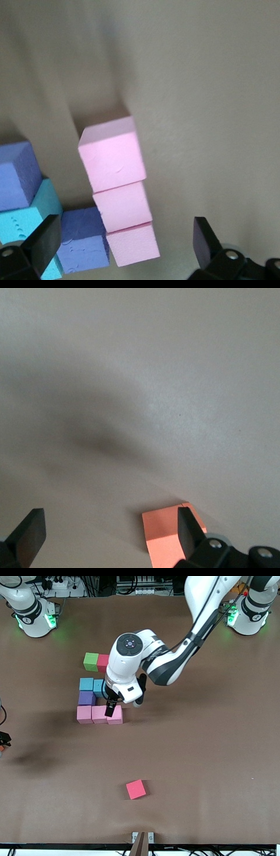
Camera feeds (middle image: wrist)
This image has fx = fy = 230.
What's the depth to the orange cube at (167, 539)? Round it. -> The depth is 23cm.
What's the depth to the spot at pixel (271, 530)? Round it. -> The depth is 30cm.
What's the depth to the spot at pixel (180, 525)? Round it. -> The depth is 14cm.
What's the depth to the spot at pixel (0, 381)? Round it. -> The depth is 26cm.
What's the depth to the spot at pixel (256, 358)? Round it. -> The depth is 27cm.
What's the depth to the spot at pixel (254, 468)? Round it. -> The depth is 28cm.
